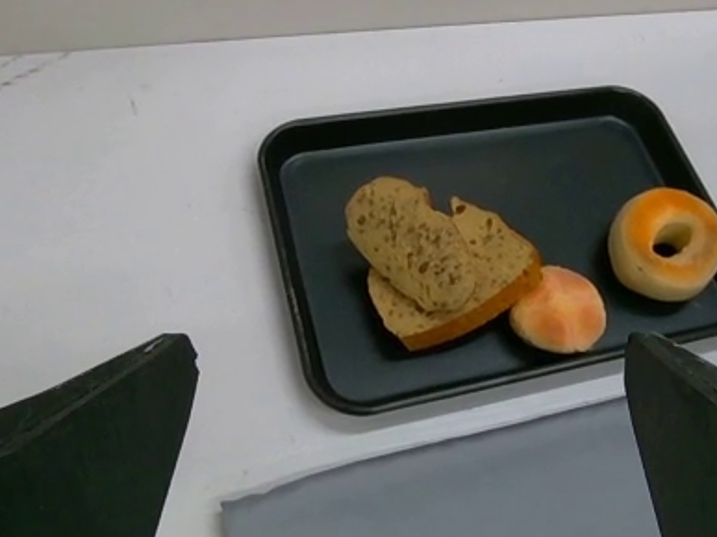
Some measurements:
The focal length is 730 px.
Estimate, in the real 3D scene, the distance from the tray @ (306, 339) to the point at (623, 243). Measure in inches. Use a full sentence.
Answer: Taking depth into account, the tray @ (306, 339) and the point at (623, 243) are 9.3 inches apart.
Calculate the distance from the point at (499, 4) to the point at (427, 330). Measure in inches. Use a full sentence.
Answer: Measured in 3D, the distance from the point at (499, 4) to the point at (427, 330) is 13.5 inches.
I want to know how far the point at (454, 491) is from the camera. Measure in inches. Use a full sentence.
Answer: The camera's distance to the point at (454, 491) comes out to 17.4 inches.
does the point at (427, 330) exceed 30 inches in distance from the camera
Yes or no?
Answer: No
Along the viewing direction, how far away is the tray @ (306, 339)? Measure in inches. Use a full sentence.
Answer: From the viewpoint of this photo, the tray @ (306, 339) is 18.8 inches away.
